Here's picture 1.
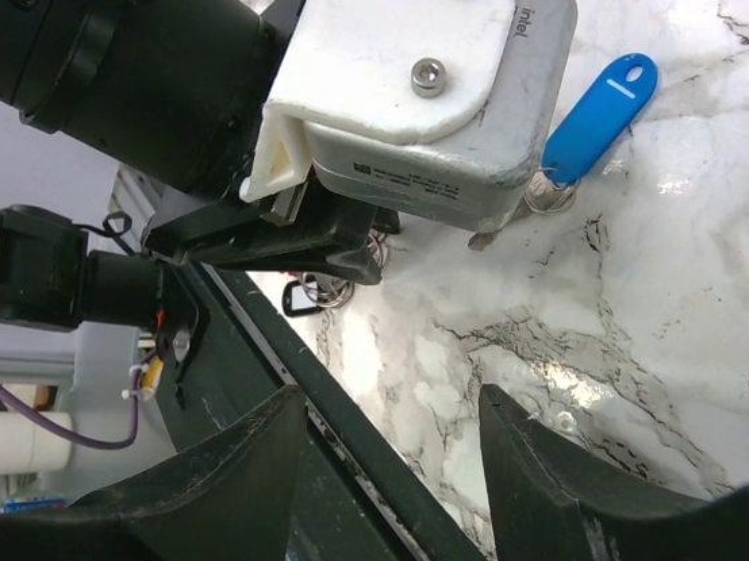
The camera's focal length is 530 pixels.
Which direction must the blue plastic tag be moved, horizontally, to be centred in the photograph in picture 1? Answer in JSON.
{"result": "left"}
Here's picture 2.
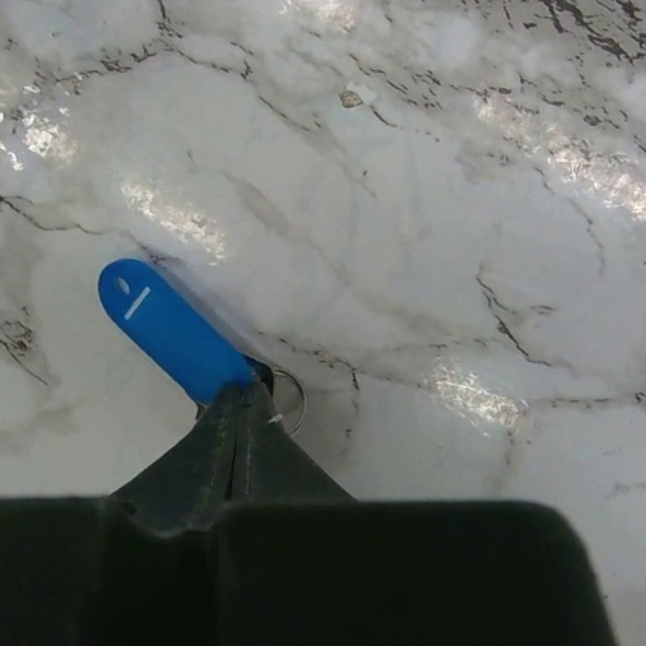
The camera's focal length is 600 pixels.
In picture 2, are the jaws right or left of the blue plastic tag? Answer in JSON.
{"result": "right"}
